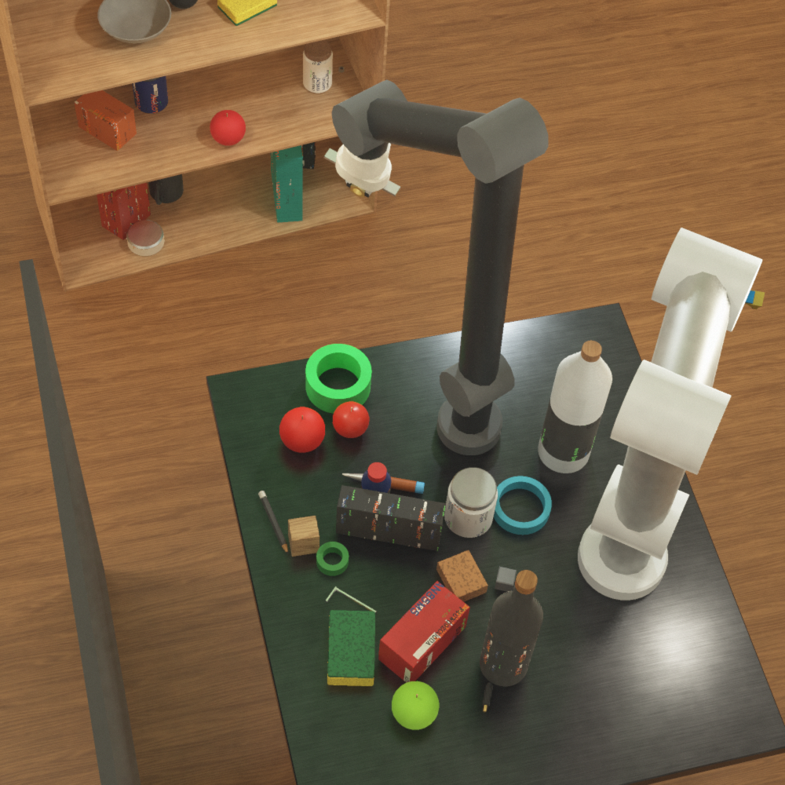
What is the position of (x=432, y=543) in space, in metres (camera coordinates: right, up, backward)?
(0.065, -0.244, -2.592)

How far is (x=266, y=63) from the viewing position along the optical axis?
11.969ft

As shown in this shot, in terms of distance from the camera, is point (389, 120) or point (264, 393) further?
point (264, 393)

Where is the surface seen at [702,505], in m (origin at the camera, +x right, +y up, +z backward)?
(0.666, -0.243, -3.448)

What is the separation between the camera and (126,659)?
319.5 cm

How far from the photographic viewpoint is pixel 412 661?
2427mm

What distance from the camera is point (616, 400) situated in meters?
2.79

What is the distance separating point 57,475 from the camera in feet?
7.27

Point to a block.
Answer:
[505,579]

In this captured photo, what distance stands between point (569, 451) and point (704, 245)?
22.28 inches

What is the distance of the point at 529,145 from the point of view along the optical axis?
212.7 centimetres

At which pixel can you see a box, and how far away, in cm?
(462, 576), 255.9 cm

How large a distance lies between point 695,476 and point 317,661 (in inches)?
50.26

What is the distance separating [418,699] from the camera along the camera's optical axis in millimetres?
2403

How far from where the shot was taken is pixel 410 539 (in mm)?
2594

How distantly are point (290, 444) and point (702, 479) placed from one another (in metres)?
1.18

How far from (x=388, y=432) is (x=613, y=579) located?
1.503ft

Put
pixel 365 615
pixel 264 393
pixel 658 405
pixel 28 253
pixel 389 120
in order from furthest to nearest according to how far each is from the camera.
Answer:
pixel 28 253 > pixel 264 393 > pixel 365 615 > pixel 389 120 > pixel 658 405

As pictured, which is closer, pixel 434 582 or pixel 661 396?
pixel 661 396
